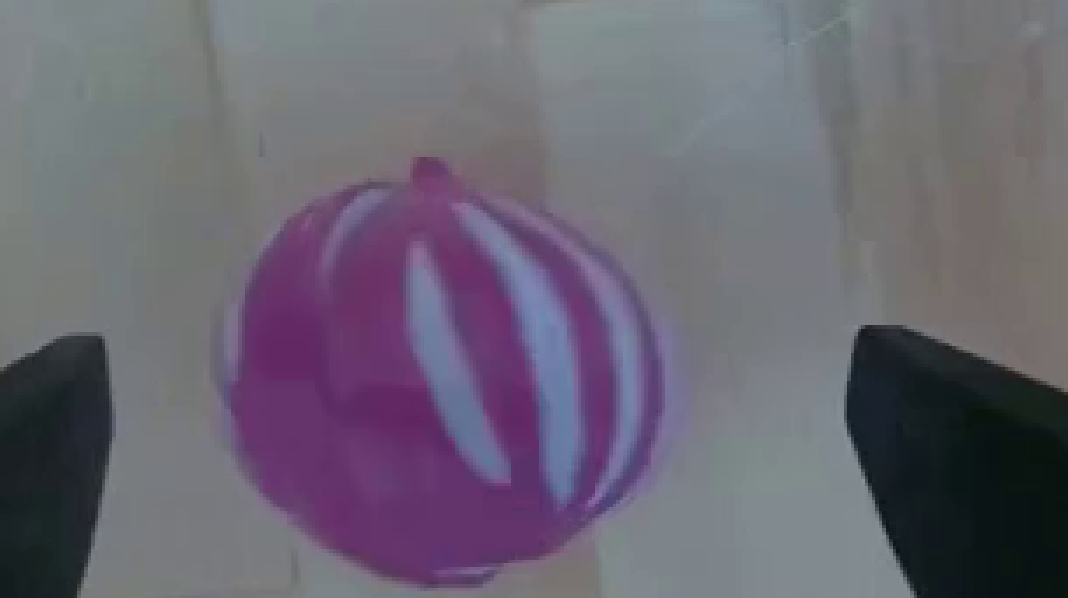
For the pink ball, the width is 47 mm.
